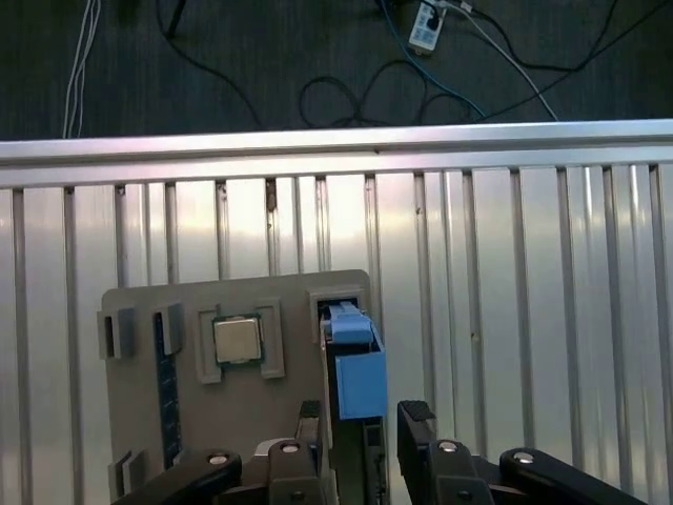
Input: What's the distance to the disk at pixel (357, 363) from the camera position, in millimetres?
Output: Roughly 172 mm from the viewpoint.
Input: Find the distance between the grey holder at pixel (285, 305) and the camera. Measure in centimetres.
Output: Somewhere near 32.1 cm.
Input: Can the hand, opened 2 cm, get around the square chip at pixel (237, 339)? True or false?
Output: False
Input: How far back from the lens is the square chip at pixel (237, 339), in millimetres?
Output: The camera is 308 mm from the square chip at pixel (237, 339).
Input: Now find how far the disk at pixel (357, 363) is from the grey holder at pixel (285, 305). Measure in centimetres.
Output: 15.7 cm or so.
